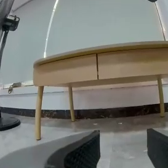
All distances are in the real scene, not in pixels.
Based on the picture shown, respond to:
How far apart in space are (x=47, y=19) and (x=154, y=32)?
1.797m

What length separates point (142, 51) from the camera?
0.317m

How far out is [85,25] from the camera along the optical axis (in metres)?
1.273

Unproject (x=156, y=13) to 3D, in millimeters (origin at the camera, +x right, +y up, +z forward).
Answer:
(967, 1104, 897)

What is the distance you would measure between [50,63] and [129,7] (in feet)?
4.684

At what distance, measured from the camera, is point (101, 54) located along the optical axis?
39.5cm

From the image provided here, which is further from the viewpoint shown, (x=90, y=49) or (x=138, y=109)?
(x=138, y=109)

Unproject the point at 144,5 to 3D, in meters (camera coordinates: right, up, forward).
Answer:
(0.808, 1.258, 0.970)

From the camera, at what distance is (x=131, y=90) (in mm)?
800

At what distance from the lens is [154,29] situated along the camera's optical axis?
2.957ft

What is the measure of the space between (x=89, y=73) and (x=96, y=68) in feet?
0.123

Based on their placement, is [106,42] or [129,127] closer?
[129,127]

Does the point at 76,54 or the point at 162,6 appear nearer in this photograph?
the point at 76,54

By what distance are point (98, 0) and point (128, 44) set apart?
1541mm

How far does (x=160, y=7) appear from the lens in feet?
2.712

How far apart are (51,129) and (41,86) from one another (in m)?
0.377

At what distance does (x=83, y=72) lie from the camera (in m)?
0.429

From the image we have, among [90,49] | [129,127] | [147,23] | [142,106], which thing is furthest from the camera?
[147,23]

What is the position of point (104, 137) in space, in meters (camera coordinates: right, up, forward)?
(0.101, -0.310, 0.486)

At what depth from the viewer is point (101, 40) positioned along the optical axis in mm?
1156

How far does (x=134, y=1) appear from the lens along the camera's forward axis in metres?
1.037

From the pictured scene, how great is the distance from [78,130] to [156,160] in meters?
0.651

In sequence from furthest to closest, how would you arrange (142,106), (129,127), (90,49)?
(142,106) > (129,127) > (90,49)
